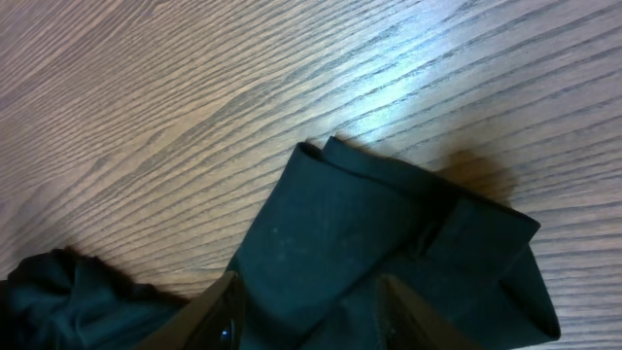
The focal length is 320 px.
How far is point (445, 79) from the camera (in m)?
0.17
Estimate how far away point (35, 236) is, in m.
0.35
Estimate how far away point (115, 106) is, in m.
0.26
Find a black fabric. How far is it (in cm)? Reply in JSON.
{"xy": [363, 218], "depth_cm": 19.9}
